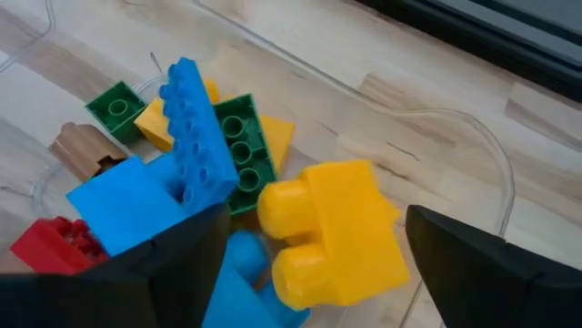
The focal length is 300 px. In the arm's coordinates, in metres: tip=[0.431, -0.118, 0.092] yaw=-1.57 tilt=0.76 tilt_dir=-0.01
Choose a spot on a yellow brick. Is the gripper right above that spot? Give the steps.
Yellow brick: at (332, 227)
Going straight down, the gripper lands at: (311, 233)
Error right in the image: about 0.010 m
Error up in the image: about 0.002 m
Image right, in the arm's axes = (cos(yaw), sin(yaw)) = (cos(-1.57), sin(-1.57)) = (0.001, -1.000)
Image up, in the arm's axes = (-sin(yaw), cos(yaw)) = (1.000, 0.001)
Move = error right * image right + error up * image up = 0.010 * (0.001, -1.000) + 0.002 * (1.000, 0.001) = (0.002, -0.010) m
Target = tip + move = (0.431, -0.118) + (0.002, -0.010) = (0.433, -0.128) m
Length of the move = sqrt(0.002^2 + (-0.010)^2) = 0.010 m
Lined up (within 0.02 m)? 0.010 < 0.02, so yes
